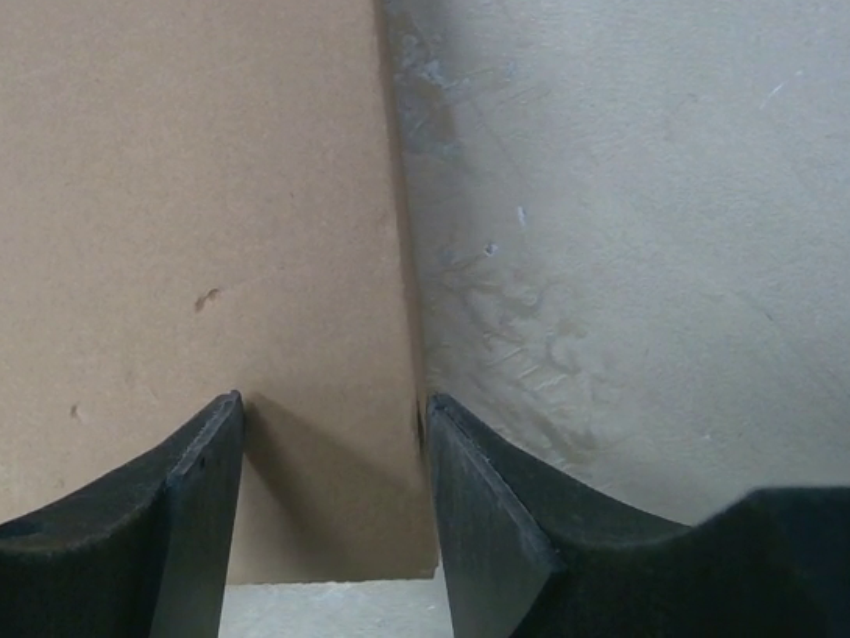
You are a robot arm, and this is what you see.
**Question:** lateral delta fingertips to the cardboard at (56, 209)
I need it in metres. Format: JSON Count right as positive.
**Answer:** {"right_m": -0.065}

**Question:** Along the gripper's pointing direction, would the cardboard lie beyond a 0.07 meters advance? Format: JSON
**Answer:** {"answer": false}

